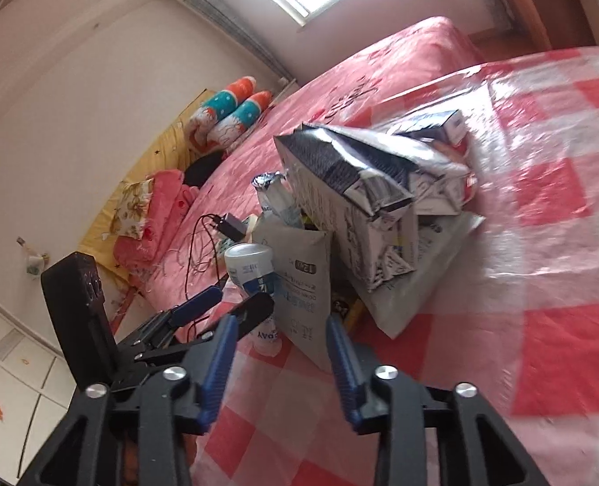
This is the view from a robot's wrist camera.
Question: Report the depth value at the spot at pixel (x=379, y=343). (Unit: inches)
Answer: The depth is 6.7 inches.

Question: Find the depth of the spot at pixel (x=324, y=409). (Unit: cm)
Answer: Looks like 16.3 centimetres.

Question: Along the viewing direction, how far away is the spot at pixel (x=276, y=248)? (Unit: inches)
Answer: 8.6 inches from the camera.

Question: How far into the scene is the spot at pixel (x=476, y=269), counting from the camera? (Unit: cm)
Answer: Estimated at 14.8 centimetres.

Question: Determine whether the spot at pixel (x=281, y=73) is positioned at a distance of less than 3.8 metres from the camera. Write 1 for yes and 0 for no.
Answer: 1

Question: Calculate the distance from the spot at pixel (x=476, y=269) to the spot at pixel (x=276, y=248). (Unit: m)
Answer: Estimated: 0.151 metres.

